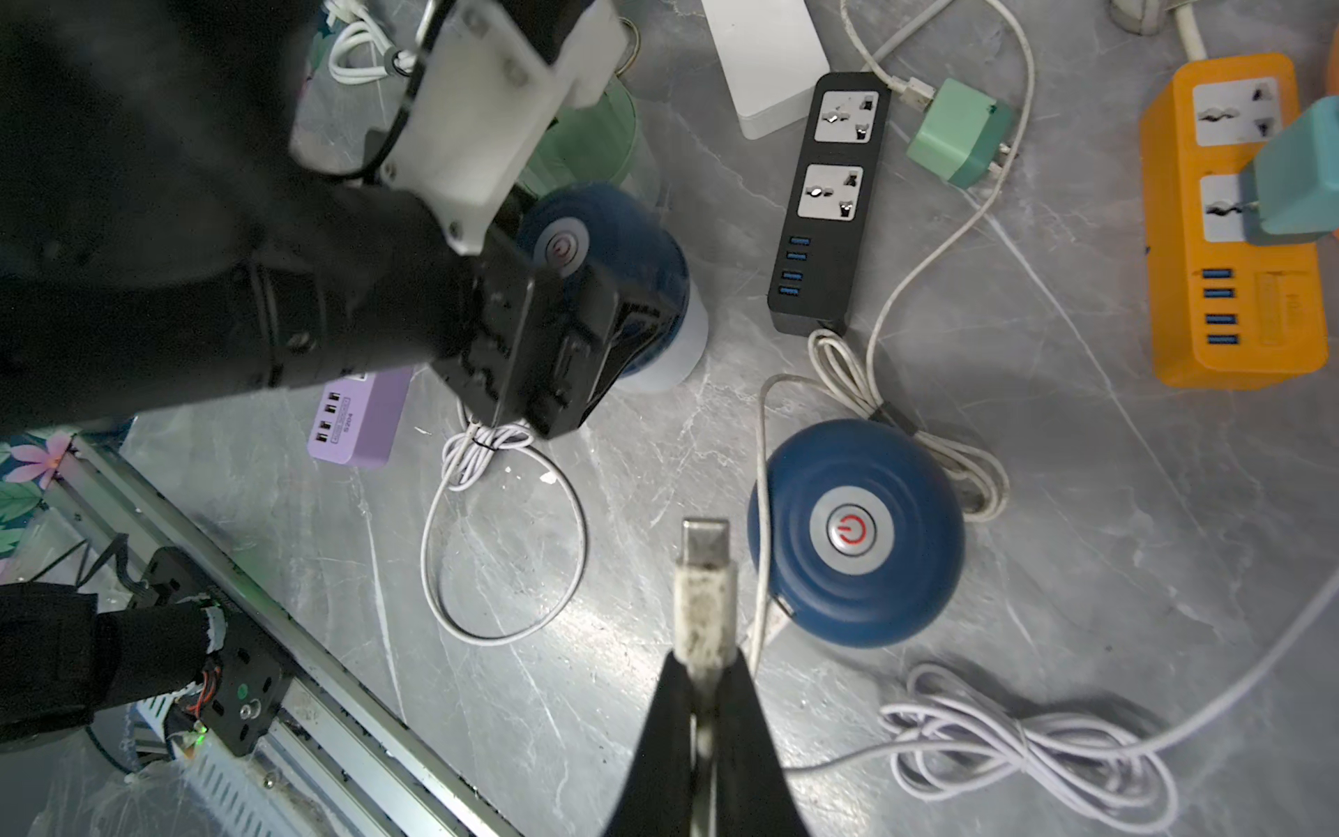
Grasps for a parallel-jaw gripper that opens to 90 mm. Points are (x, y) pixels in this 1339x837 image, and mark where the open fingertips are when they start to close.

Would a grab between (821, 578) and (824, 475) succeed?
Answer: No

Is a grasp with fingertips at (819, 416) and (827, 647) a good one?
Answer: Yes

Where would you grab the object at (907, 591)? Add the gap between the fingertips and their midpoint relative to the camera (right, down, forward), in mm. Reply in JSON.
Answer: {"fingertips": [[750, 516], [974, 555]], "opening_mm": 89, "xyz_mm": [70, 50, 199]}

